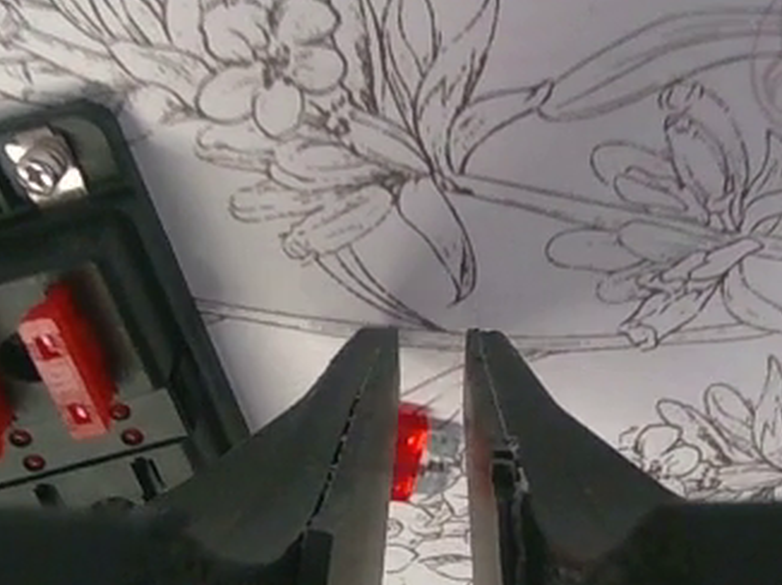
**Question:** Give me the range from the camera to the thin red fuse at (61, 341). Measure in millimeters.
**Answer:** about 120 mm

